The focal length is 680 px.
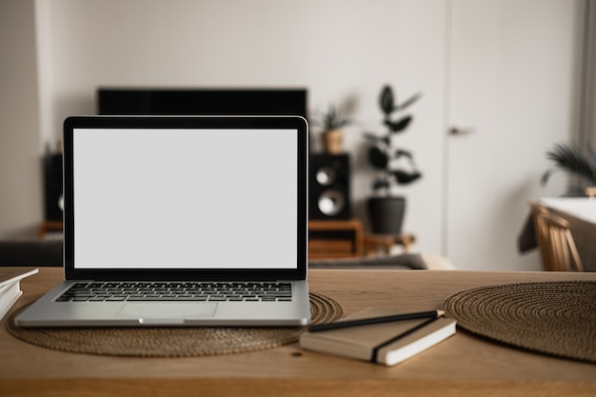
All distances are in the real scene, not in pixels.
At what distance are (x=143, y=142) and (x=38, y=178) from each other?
153 inches

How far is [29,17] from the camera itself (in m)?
4.48

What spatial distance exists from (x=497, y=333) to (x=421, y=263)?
1.30m

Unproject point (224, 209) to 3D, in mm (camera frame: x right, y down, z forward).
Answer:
(-107, 16, 986)

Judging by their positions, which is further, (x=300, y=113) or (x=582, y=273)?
(x=300, y=113)

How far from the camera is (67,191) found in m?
0.96

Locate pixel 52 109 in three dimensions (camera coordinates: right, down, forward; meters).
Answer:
(-1.67, -0.61, 4.66)

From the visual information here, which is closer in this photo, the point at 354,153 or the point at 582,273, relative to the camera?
the point at 582,273

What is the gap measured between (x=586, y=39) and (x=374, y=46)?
1.46 metres

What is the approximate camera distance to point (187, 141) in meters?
0.98

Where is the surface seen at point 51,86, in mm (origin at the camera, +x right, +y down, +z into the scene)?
(-1681, -767, 4664)

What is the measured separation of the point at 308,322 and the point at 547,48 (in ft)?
14.5

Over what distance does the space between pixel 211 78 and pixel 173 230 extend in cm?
382

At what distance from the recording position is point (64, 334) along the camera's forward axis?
752mm

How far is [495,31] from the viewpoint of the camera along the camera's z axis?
4.70 meters

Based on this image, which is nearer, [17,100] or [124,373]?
[124,373]

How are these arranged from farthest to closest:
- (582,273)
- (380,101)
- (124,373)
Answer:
(380,101) > (582,273) > (124,373)

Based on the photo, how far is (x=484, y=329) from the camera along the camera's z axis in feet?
2.50

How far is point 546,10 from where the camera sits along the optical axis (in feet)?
15.3

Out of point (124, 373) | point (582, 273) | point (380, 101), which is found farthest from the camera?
point (380, 101)

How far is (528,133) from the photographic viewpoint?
474 centimetres

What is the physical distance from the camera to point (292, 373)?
64 centimetres

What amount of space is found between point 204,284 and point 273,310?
0.17 m
